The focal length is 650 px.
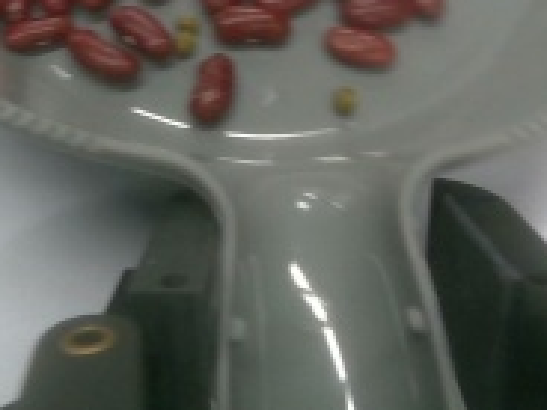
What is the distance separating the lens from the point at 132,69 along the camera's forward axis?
12.3 cm

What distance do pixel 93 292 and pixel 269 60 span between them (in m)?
0.058

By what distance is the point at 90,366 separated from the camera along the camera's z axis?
0.064 m

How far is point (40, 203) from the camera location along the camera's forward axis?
131 mm

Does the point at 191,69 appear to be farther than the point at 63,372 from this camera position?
Yes

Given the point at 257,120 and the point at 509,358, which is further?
the point at 257,120

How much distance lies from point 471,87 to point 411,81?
0.041 feet

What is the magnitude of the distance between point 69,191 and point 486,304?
85mm

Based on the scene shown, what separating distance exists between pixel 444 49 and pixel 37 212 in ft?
0.307

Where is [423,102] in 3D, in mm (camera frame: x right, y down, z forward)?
(30, -21, 130)

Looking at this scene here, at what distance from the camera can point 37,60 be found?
124 mm

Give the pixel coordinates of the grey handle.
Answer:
(337, 384)

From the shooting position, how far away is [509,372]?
7.5cm

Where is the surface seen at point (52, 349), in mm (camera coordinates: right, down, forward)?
(-23, 15, 67)

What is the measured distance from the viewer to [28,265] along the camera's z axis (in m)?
0.132

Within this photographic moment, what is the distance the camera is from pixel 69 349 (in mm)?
67

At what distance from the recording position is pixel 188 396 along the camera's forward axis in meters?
0.074
